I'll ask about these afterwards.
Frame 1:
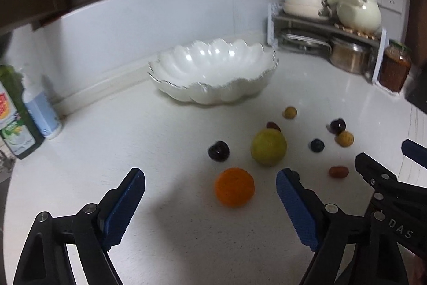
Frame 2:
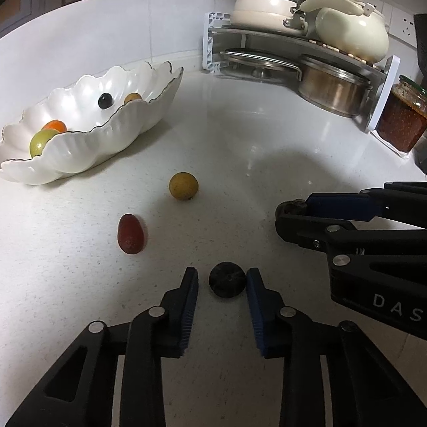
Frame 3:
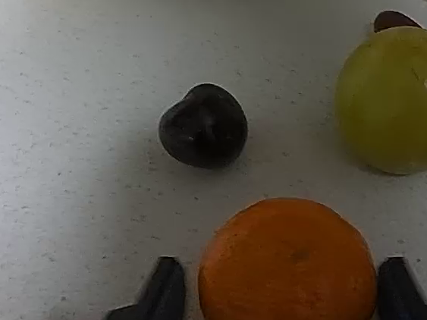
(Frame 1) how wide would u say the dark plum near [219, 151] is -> 2.9 centimeters.
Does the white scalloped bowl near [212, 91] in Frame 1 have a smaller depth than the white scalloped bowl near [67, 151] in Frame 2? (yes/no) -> No.
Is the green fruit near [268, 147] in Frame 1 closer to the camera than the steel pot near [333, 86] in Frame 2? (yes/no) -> Yes.
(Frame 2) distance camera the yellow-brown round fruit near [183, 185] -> 15.7 centimeters.
